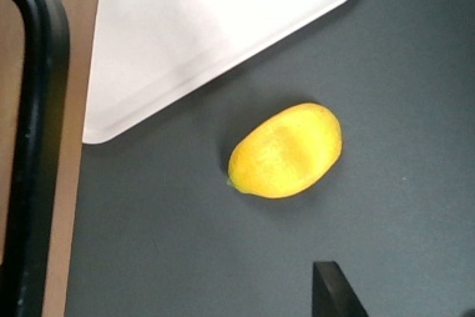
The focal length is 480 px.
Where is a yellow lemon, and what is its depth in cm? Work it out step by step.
Pixel: (294, 147)
Edges: (235, 188), (337, 120)
Size in the image = √((337 - 235)² + (188 - 120)²) = 123 px
Real size ≈ 8.3 cm
Depth = focal length × real size / size in the image = 480 × 8.3 / 123 = 32.4 cm
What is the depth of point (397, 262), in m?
0.347
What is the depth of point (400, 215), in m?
0.346
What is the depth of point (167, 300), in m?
0.384
